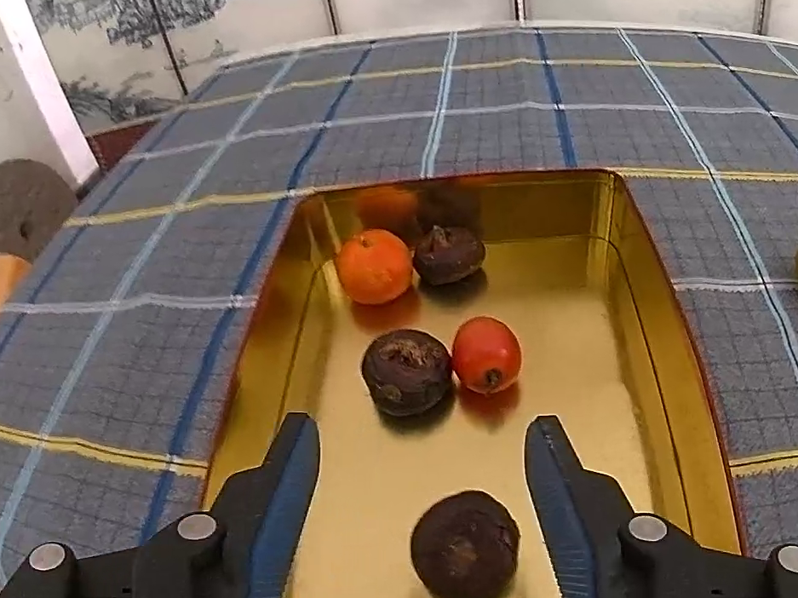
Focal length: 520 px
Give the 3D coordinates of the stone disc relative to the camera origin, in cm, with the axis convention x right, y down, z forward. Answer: (-121.9, -21.9, 119.7)
